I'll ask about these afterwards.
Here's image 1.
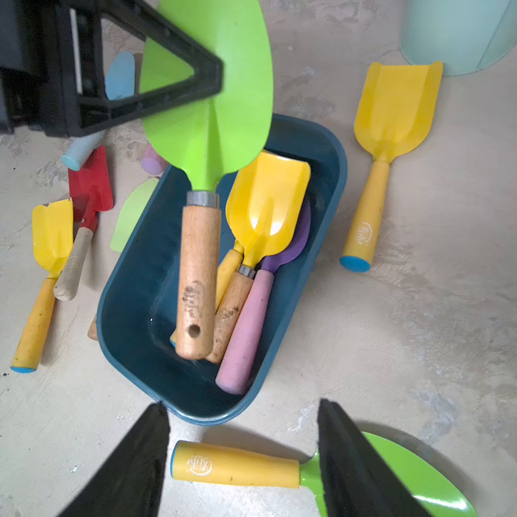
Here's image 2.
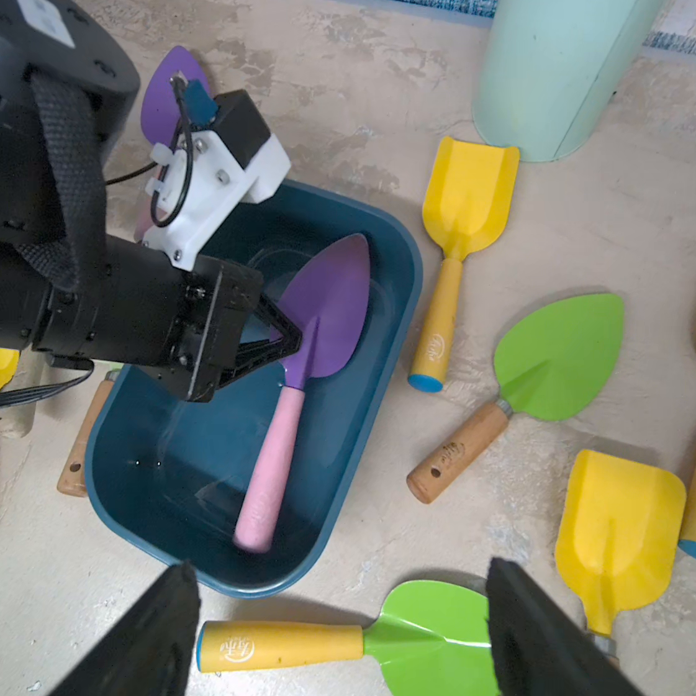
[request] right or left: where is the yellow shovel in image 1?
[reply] right
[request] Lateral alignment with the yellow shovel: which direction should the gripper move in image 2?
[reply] right
